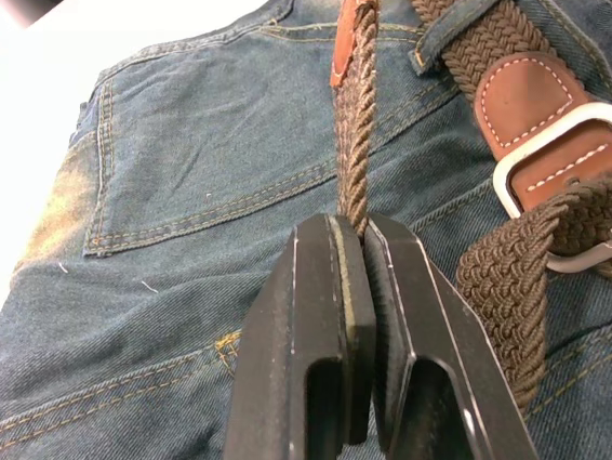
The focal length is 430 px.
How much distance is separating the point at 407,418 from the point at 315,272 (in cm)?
2.5

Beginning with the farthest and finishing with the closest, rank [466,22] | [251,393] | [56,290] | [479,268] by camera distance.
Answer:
[56,290] > [466,22] > [479,268] > [251,393]

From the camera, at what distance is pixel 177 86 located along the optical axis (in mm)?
257

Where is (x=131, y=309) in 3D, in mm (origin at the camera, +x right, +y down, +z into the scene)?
(-69, 31, 172)

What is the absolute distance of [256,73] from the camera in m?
0.244

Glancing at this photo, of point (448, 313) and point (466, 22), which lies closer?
point (448, 313)

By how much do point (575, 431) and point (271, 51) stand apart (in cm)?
22.7

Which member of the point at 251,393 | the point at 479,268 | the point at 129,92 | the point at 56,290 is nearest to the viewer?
the point at 251,393

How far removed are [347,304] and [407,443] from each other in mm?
22

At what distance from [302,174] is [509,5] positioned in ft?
0.336

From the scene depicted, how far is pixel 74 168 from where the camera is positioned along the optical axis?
0.258 meters

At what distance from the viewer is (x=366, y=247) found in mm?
78

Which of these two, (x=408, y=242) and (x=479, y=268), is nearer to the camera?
(x=408, y=242)

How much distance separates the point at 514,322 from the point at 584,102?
0.073 metres

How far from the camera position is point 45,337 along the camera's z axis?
174 millimetres

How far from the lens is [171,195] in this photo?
0.227 m

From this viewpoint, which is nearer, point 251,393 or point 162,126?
point 251,393

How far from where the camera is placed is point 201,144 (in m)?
0.237

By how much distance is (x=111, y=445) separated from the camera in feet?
0.441

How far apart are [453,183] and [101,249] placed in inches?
6.62

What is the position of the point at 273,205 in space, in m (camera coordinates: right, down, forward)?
(-0.015, -0.011, 0.194)

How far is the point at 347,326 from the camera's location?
0.060 m

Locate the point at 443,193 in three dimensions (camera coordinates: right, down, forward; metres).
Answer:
(0.047, -0.013, 0.144)
